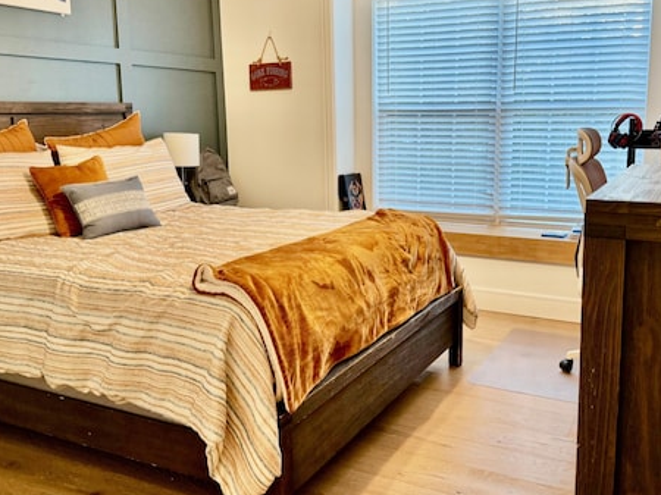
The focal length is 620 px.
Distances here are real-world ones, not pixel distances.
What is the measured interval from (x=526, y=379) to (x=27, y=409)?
6.91 feet

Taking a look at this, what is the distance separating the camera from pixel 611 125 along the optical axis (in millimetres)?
3639

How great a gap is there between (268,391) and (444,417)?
3.77 ft

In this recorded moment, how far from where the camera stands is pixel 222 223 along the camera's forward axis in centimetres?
305

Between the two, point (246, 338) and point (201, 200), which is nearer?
point (246, 338)

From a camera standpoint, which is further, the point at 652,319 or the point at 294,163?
the point at 294,163

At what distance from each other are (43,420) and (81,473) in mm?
230

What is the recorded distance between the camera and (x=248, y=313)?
1755 mm

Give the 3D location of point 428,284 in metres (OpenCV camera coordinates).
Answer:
(0.43, 0.16, 2.70)

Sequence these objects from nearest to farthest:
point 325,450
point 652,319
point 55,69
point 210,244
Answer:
point 652,319 → point 325,450 → point 210,244 → point 55,69

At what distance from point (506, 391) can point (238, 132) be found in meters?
2.80

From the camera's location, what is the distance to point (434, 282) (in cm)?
277

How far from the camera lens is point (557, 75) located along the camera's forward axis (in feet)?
12.3

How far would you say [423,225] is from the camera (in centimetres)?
285

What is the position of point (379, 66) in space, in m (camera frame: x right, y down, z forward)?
(0.36, -1.30, 4.36)

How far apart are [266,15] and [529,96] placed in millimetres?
1929

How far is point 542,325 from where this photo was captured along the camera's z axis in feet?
12.1

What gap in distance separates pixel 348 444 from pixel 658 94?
2.61 m

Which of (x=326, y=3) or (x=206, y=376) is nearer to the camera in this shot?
(x=206, y=376)

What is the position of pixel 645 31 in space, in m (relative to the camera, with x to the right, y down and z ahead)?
(1.85, -1.27, 3.44)

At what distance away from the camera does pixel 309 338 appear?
6.24 feet

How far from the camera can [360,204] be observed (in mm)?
4465

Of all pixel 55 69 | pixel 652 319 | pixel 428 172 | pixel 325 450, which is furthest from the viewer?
pixel 428 172
